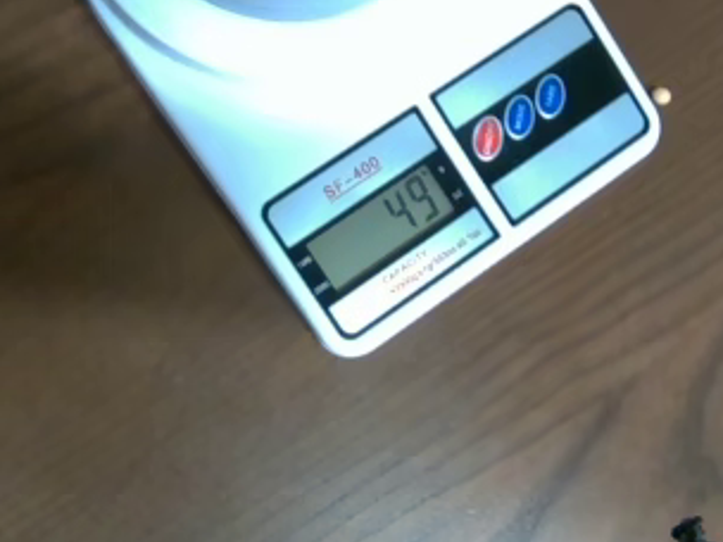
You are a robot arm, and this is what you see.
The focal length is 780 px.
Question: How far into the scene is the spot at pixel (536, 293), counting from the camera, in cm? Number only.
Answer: 29

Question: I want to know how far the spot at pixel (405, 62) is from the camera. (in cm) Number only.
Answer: 28

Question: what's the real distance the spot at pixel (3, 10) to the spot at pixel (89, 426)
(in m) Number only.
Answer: 0.16

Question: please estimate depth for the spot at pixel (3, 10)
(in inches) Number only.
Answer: 11

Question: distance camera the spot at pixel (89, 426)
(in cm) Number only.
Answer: 26

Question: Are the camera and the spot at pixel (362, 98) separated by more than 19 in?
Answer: no

